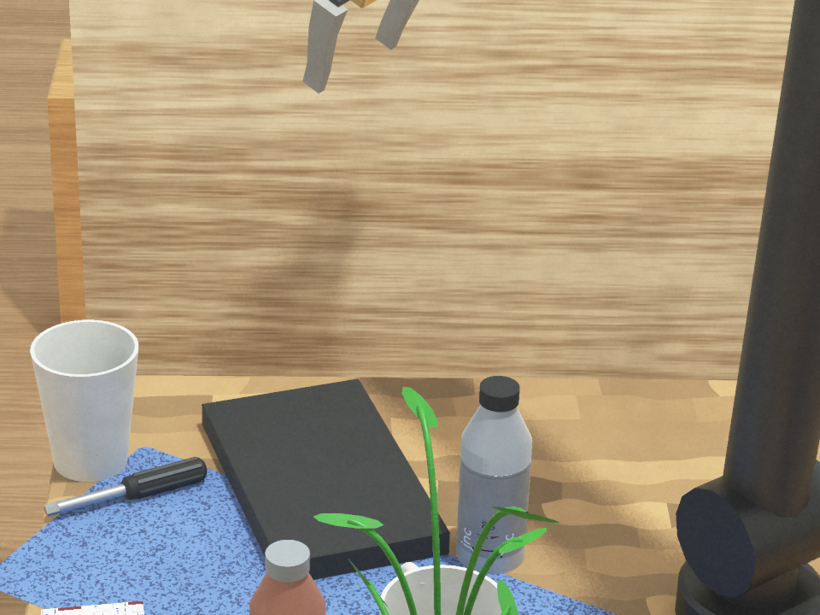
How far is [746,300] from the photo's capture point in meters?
2.224

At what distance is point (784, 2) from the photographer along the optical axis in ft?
6.770

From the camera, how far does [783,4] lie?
2.065 meters

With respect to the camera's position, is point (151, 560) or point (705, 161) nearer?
point (151, 560)

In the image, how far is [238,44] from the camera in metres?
2.071

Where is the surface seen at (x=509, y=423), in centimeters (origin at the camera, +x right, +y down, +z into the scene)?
(7.4, 8.6, 170.2)

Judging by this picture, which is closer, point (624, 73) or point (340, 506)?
point (340, 506)

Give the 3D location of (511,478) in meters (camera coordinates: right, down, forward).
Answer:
(0.076, 0.129, 1.715)

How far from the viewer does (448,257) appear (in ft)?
7.187

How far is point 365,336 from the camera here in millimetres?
2234

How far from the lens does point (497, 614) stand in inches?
63.65

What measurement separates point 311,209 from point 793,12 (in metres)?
0.789

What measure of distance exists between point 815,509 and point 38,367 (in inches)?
24.07

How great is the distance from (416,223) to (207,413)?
364mm

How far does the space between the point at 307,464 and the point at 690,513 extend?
33.7cm

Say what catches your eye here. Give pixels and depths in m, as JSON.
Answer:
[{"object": "screwdriver", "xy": [138, 485], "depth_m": 1.819}, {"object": "bottle", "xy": [494, 475], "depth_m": 1.711}]

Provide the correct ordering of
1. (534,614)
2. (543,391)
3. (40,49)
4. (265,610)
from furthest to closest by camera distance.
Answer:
(40,49) → (543,391) → (534,614) → (265,610)

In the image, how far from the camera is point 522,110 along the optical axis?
2112mm
